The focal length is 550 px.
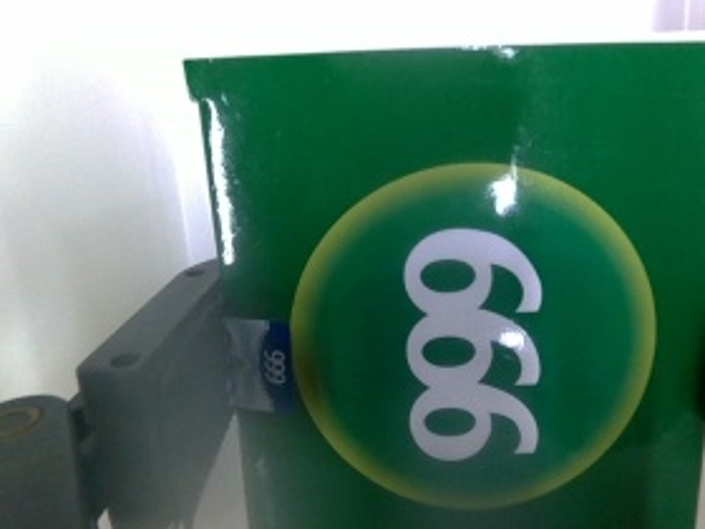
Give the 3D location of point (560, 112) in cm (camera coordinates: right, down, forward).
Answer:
(2.4, -1.8, 6.1)

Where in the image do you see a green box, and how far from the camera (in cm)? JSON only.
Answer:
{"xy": [472, 316], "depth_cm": 6.8}

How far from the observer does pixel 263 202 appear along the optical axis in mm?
70

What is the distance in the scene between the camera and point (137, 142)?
16.9 centimetres

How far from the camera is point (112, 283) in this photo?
0.184 m

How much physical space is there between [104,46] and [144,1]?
1.8 centimetres

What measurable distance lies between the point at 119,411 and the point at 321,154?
0.038 metres

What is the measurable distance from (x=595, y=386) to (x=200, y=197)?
13.2 centimetres

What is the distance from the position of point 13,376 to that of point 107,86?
0.348ft

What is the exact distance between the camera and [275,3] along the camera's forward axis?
156 millimetres

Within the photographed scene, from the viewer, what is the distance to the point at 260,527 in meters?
0.084

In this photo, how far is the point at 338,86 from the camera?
0.210ft

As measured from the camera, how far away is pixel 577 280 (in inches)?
2.59

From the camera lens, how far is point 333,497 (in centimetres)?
8.0

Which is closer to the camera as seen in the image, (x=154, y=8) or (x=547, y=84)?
(x=547, y=84)

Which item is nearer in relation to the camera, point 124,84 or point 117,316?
point 124,84

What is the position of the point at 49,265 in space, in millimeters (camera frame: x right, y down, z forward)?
(-96, 0, 186)

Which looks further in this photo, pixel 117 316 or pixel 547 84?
pixel 117 316
